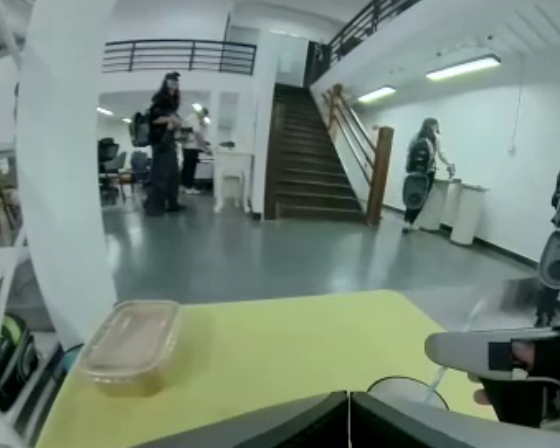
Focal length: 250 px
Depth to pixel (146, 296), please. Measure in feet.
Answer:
Depth: 4.2 ft.
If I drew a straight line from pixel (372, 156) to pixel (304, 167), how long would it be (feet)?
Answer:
It's about 3.4 ft.
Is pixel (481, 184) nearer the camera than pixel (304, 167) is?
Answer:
yes
